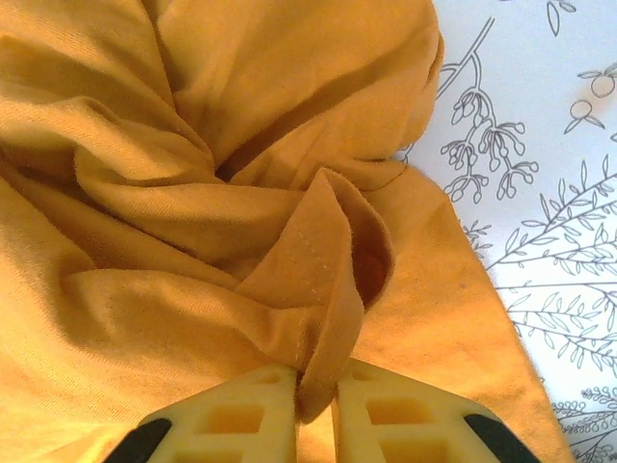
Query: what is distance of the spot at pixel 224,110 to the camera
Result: 12.0 centimetres
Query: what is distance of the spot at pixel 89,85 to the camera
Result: 10.3 centimetres
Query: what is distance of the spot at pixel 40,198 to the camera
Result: 10.1 centimetres
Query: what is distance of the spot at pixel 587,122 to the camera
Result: 12.0 centimetres
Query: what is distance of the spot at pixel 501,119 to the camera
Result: 12.3 centimetres
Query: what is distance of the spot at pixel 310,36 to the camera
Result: 11.7 centimetres
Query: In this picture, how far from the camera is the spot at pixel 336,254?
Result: 9.7 centimetres
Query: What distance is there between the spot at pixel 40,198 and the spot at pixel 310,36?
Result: 9.1 centimetres
